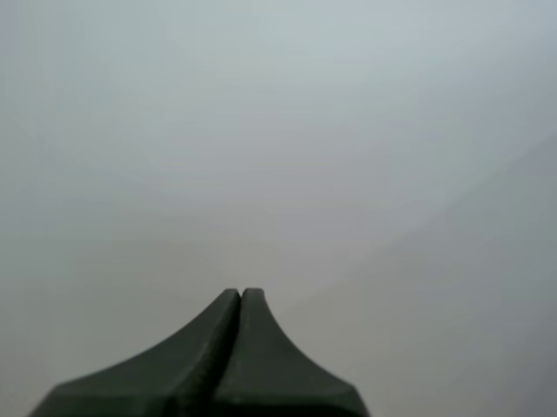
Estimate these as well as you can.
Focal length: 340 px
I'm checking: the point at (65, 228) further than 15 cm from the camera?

Yes.

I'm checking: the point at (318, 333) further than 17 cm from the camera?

Yes.

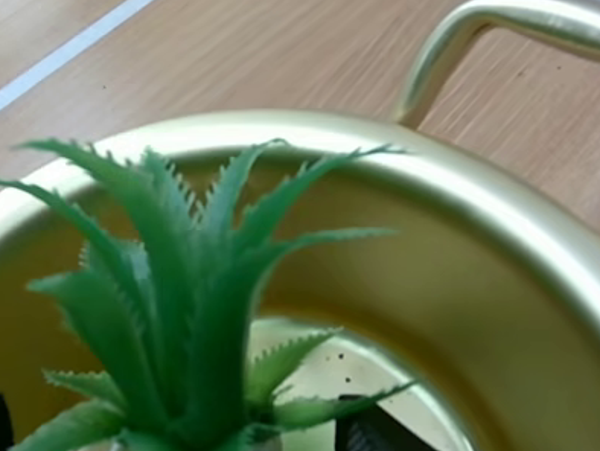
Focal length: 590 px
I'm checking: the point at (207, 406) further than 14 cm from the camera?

No.

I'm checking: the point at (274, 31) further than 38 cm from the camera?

No.

